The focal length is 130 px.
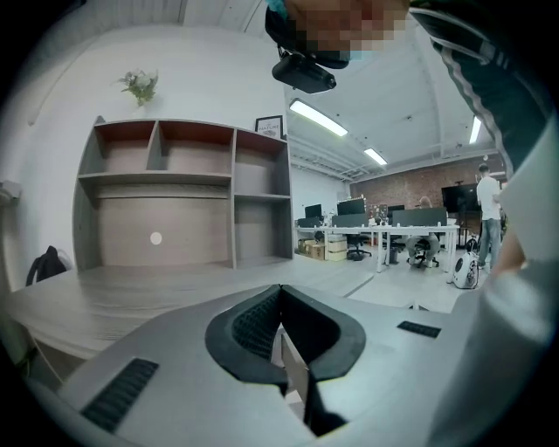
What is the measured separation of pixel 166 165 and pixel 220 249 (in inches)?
17.46

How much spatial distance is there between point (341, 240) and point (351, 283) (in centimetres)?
297.7

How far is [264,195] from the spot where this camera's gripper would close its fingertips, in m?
0.447

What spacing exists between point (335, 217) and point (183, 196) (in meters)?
2.814

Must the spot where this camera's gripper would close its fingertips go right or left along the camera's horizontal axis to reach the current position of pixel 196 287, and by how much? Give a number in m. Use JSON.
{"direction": "left", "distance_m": 0.219}

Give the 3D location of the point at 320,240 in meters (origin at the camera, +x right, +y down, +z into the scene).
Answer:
(1.151, 0.544, 3.609)

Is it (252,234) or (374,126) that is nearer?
(252,234)

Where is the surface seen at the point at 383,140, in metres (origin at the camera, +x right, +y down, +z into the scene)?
(2.728, -2.142, 2.615)

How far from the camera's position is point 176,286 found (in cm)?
27.5

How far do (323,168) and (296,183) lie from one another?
1194 mm

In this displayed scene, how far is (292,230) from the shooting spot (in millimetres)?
585

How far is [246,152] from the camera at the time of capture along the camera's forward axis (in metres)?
0.625

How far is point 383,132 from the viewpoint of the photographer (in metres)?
2.318

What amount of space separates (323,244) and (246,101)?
3.146 m

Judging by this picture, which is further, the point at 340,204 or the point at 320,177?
the point at 320,177

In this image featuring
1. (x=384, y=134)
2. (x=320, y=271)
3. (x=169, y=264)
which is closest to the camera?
(x=320, y=271)

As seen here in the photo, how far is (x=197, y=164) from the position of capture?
20.11 inches

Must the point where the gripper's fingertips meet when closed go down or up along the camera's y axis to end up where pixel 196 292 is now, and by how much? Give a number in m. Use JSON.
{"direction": "down", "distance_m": 0.116}

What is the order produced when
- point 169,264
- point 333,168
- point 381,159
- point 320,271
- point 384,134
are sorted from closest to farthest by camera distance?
point 320,271 < point 169,264 < point 384,134 < point 381,159 < point 333,168

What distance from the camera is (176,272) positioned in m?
0.372

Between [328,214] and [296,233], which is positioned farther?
[296,233]

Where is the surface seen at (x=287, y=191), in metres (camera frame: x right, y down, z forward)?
(0.040, -0.139, 0.605)

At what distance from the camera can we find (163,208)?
0.437 m

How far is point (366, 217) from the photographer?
85.02 inches

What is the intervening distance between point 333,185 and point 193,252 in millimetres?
5234

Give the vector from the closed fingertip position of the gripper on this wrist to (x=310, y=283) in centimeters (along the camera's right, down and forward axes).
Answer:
(7.2, 10.6, 20.5)

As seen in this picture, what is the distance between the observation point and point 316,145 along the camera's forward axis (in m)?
3.002
